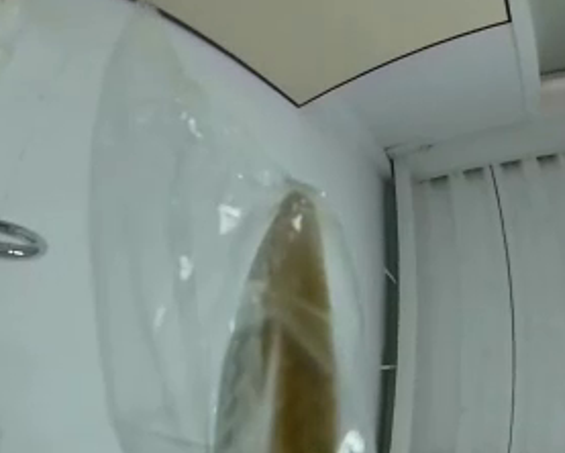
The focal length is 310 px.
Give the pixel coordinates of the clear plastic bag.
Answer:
(168,225)

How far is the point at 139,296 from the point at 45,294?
0.643ft

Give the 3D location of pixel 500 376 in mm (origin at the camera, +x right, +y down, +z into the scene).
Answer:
(1139, 672, 1267)

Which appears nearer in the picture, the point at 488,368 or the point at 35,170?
the point at 35,170

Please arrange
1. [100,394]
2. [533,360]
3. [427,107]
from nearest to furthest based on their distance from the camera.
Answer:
[100,394], [533,360], [427,107]

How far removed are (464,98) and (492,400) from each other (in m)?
1.572

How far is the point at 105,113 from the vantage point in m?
0.670

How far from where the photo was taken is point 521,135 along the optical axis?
1.719m

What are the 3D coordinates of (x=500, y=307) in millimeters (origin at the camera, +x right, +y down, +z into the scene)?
(1173, 350, 1440)

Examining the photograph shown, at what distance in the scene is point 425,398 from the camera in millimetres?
1406

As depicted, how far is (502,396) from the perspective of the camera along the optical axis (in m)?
1.209

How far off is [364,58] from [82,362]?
1299 mm

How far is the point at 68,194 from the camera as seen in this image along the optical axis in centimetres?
55.8

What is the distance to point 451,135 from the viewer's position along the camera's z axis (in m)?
1.894

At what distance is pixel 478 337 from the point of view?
1429 millimetres

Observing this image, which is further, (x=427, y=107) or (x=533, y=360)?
(x=427, y=107)

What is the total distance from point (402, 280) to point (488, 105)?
1108mm

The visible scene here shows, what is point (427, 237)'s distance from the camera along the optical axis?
1.881 metres
